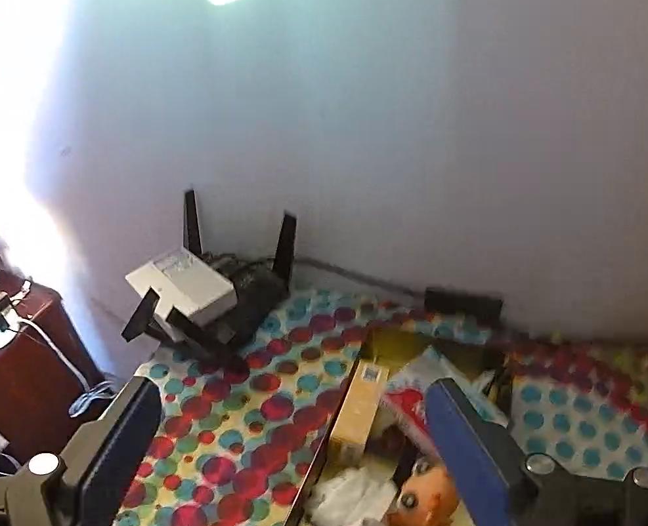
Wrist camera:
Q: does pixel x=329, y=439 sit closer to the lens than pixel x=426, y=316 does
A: yes
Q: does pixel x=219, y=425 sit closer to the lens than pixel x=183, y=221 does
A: yes
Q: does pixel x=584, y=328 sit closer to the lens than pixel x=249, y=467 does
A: no
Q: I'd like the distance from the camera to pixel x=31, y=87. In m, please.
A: 0.510 m
